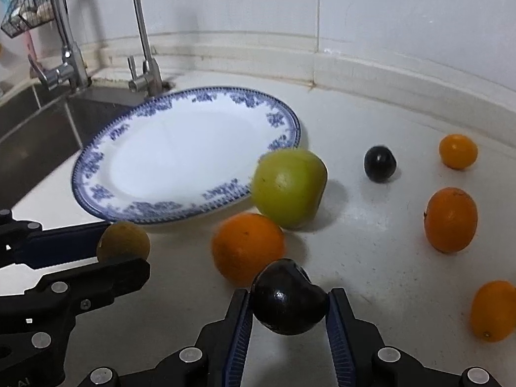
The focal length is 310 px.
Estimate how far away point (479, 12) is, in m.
0.215
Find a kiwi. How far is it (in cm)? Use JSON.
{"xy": [122, 239], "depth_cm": 12.9}
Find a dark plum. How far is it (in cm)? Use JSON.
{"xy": [288, 302], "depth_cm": 10.5}
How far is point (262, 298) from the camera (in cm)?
10.9
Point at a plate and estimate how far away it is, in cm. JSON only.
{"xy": [184, 156], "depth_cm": 25.6}
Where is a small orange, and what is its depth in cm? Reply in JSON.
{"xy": [494, 311], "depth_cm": 12.7}
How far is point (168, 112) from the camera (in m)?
0.313
